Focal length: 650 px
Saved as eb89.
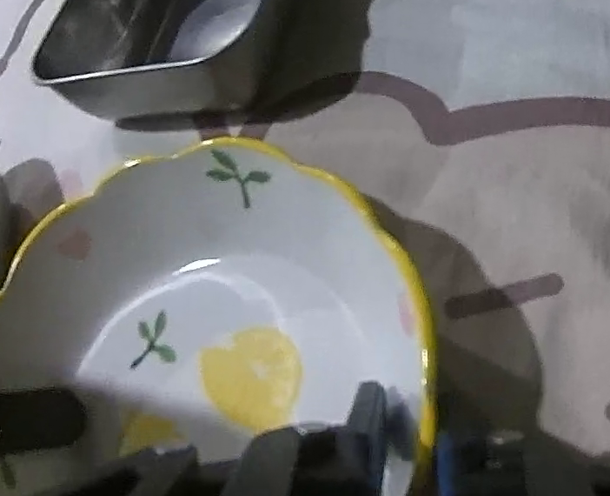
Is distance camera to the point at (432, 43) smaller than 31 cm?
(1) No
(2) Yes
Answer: (2) Yes
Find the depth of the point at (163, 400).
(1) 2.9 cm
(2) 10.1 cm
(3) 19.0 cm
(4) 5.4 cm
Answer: (3) 19.0 cm
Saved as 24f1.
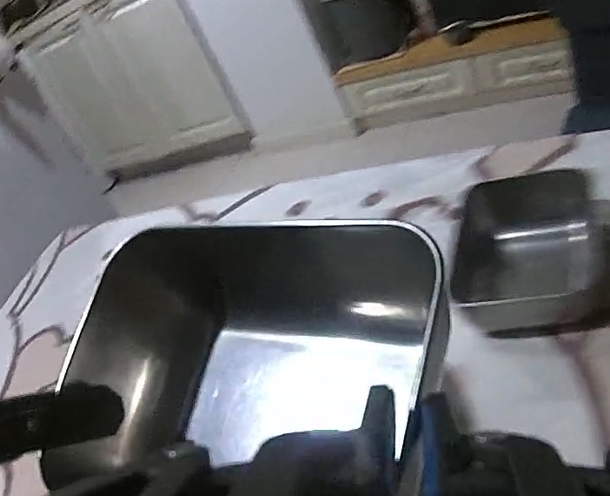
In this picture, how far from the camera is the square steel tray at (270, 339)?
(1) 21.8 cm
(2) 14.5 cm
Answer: (1) 21.8 cm
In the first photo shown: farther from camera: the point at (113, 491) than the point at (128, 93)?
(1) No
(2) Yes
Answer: (1) No
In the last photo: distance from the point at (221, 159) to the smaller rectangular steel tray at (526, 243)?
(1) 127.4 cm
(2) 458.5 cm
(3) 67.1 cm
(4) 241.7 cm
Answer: (4) 241.7 cm
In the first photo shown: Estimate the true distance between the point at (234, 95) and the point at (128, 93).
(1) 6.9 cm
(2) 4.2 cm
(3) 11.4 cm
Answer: (2) 4.2 cm
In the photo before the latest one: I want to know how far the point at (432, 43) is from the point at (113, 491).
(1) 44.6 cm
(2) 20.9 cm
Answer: (2) 20.9 cm
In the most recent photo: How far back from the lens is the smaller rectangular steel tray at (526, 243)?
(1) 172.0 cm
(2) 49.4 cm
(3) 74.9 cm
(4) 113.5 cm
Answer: (2) 49.4 cm
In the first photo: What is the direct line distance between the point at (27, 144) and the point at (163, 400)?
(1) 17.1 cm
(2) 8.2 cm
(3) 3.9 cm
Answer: (1) 17.1 cm
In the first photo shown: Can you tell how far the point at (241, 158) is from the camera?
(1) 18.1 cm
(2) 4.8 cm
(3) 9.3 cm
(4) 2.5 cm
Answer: (1) 18.1 cm
